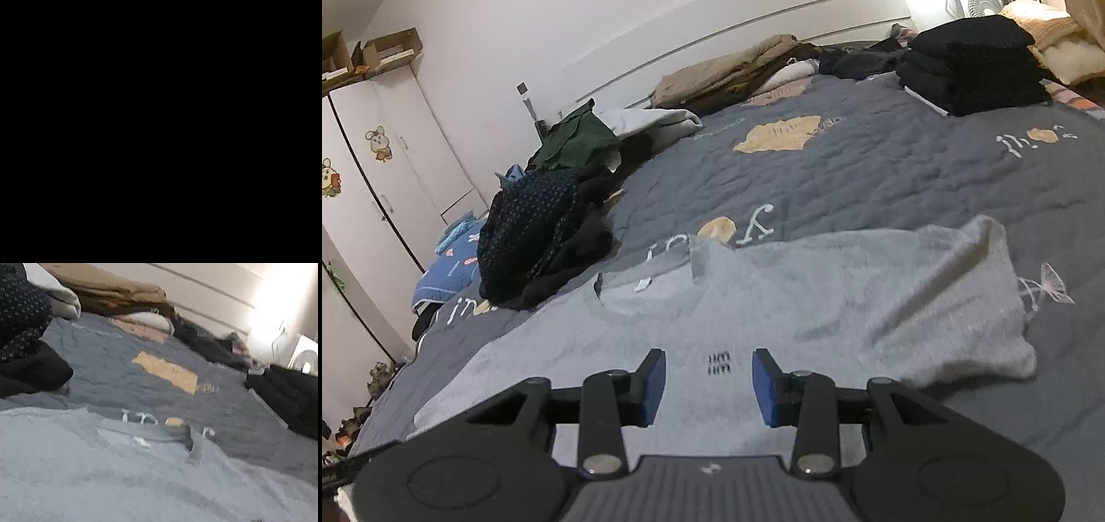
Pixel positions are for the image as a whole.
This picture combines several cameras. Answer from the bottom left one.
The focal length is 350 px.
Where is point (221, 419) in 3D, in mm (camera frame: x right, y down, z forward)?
(140, 56, 770)

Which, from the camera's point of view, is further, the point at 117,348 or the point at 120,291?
the point at 120,291

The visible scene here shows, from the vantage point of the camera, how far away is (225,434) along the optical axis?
681mm

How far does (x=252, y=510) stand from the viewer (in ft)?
1.399

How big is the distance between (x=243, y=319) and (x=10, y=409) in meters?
1.801

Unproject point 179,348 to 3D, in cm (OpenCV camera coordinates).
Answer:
(8.3, -17.5, 139.6)

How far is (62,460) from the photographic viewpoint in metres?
0.367

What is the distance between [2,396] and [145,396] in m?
0.326

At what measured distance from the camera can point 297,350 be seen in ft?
6.254

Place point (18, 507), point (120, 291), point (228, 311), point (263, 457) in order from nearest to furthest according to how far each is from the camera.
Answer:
point (18, 507) < point (263, 457) < point (120, 291) < point (228, 311)

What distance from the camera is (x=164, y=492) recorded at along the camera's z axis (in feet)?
1.288

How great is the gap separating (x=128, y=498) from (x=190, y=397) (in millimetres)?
515

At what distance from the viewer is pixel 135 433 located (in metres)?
0.512

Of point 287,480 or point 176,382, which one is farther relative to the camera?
point 176,382

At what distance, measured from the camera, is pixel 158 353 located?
114.5 centimetres

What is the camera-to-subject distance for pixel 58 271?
1342 millimetres

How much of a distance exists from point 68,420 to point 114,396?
18.5cm

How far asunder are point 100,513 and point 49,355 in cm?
32.8

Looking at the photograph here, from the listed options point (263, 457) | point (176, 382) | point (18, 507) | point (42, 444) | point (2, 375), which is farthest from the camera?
point (176, 382)

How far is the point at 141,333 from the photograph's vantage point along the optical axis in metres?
1.384

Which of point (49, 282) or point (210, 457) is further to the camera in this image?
point (49, 282)

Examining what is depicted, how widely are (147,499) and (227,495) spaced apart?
0.441ft

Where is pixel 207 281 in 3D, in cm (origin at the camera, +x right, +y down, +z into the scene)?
(28.3, -62.4, 189.2)
